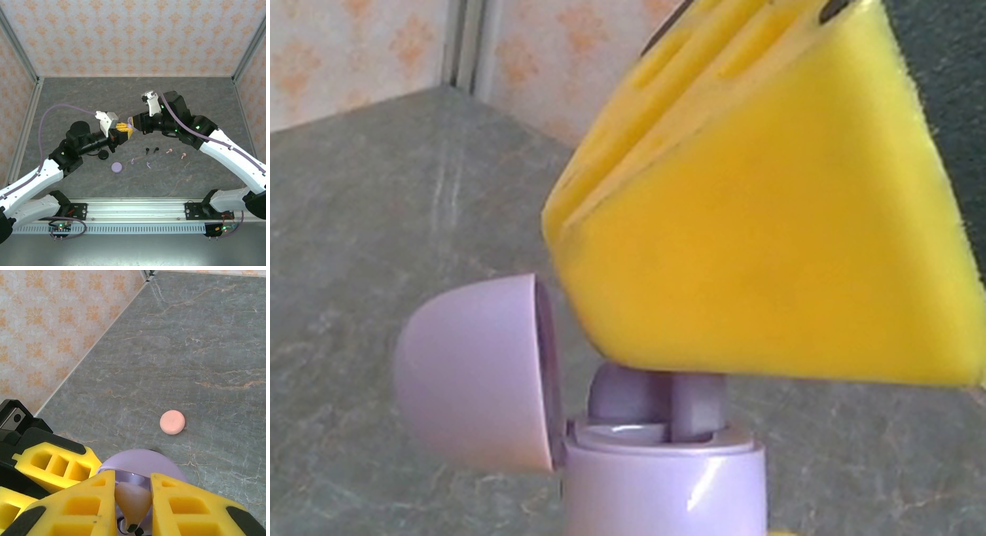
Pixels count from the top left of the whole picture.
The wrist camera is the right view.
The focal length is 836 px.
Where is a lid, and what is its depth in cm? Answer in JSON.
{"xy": [476, 377], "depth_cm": 7.8}
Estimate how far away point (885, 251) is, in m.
0.068
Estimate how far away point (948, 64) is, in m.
0.064
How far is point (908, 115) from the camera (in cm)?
6.4
